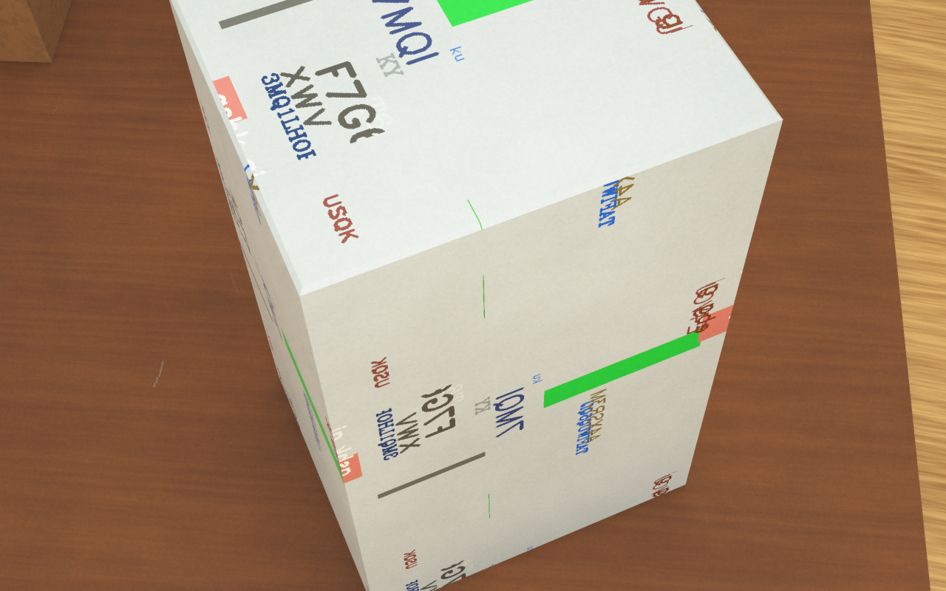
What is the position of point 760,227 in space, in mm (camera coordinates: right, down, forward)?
(75, -18, 351)

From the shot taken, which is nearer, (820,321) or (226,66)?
(226,66)

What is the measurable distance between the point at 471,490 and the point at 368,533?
22mm

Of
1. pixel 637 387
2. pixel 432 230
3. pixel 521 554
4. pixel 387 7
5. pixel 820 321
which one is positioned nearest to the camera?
pixel 432 230

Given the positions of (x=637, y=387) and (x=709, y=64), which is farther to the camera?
(x=637, y=387)

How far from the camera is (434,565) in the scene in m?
0.287

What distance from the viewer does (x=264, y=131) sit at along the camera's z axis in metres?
0.202

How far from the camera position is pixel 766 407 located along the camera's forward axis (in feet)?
1.059

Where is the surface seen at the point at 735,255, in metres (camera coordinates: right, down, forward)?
(0.045, -0.007, 0.230)

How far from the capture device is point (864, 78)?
0.379 m

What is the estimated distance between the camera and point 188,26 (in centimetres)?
21.4

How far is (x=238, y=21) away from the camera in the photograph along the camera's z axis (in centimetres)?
21.4

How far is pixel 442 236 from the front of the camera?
0.190 metres

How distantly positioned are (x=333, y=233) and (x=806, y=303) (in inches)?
7.11

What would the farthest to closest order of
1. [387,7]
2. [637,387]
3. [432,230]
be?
[637,387] → [387,7] → [432,230]

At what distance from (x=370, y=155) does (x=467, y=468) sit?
0.259 ft

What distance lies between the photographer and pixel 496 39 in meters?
0.211

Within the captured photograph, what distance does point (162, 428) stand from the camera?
0.323 meters

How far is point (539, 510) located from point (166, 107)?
16.8cm

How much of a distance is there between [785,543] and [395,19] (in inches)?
6.24

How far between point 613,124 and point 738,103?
0.020 meters

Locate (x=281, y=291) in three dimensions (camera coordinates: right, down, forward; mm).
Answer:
(-31, -1, 217)

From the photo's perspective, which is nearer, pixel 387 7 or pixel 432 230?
pixel 432 230
